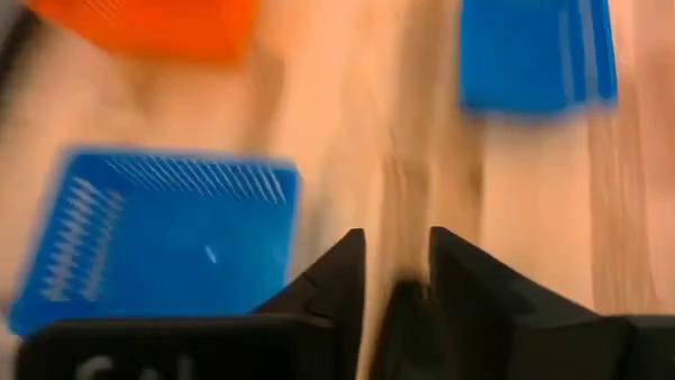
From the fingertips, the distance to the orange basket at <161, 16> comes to 265 mm.
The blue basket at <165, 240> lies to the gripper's left.
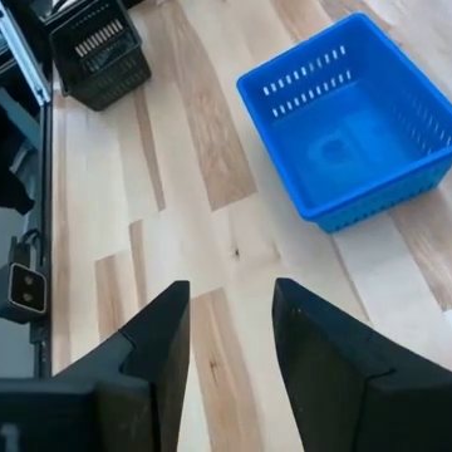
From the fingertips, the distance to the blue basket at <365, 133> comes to 289 mm.
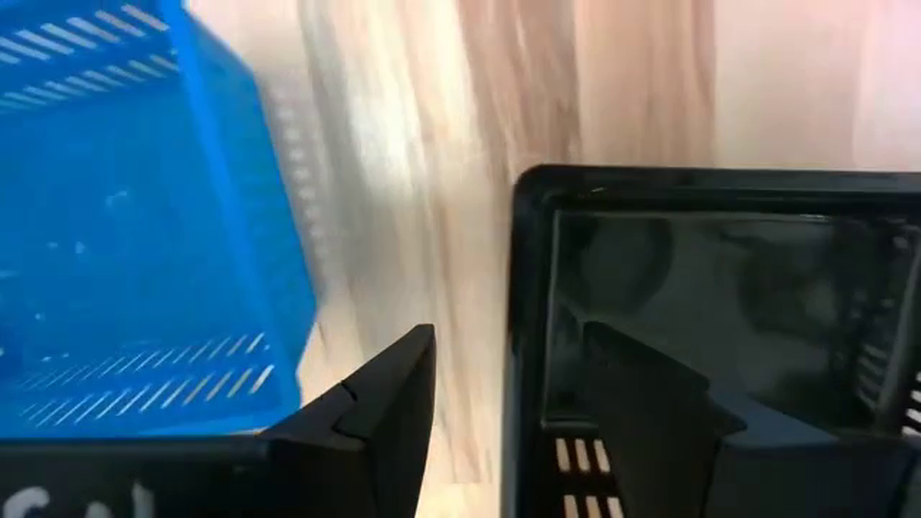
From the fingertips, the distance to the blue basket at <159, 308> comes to 142 mm.
